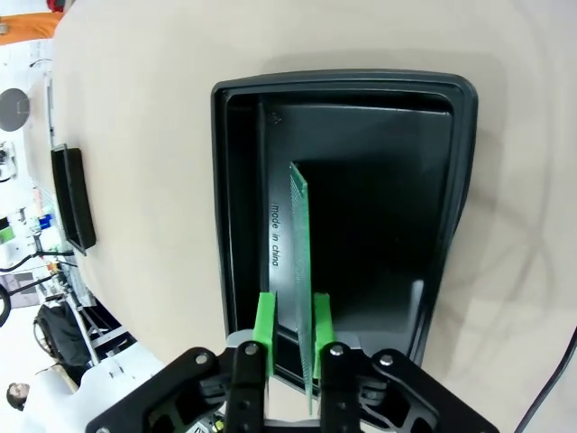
Query: Which one is farther, camera-wise: the spot at (341, 47) or the spot at (225, 157)?
Result: spot at (225, 157)
Query: Which one is farther, camera-wise: the spot at (13, 299) or the spot at (273, 132)?
Result: spot at (13, 299)
Query: Which one is farther, camera-wise: the spot at (67, 196) or the spot at (230, 152)?
Result: spot at (67, 196)
Query: What's the distance between the spot at (230, 152) and the spot at (13, 299)? Answer in centimeters. No need to be exact.
Result: 301
Query: Where along the depth axis is the spot at (357, 131), counting from the camera? Answer in centimeters. No need to be exact.
Result: 16
